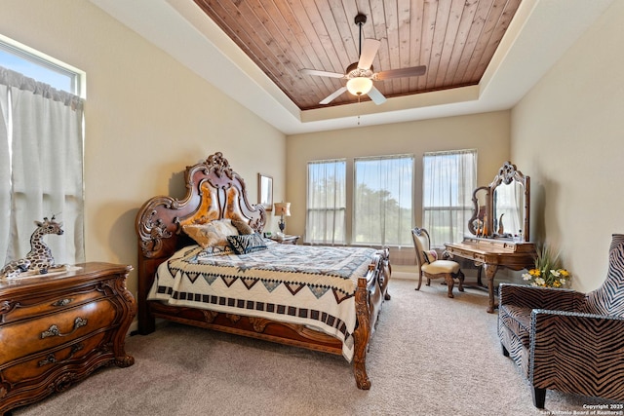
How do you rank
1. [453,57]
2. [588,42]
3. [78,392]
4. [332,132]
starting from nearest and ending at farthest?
[78,392] → [588,42] → [453,57] → [332,132]

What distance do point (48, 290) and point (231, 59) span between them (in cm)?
297

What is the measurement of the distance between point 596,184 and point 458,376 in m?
2.29

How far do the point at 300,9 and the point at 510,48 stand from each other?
241 cm

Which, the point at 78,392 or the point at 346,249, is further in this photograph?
the point at 346,249

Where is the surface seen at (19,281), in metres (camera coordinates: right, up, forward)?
(-1.83, -0.46, 1.65)

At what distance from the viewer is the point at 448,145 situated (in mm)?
5020

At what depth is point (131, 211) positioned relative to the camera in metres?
2.82

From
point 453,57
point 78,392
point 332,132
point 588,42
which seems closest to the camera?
point 78,392

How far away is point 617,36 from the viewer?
2.29 meters

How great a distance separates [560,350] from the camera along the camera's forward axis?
1693 mm

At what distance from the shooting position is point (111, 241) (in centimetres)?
264

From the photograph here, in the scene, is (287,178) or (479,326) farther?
(287,178)

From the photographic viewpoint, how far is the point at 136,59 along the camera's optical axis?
284 centimetres

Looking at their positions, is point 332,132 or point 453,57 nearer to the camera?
point 453,57

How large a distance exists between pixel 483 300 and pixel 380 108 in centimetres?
354

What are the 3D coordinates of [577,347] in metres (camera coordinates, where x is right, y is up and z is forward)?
(1.67, -0.88, 1.66)

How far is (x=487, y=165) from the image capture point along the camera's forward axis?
4812 millimetres

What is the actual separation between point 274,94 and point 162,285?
331 centimetres

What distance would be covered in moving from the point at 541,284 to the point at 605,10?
2.72m

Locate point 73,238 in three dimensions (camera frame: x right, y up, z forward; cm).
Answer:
(-208, -26, 231)

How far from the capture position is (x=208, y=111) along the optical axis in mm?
3832

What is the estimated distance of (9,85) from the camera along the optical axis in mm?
1921
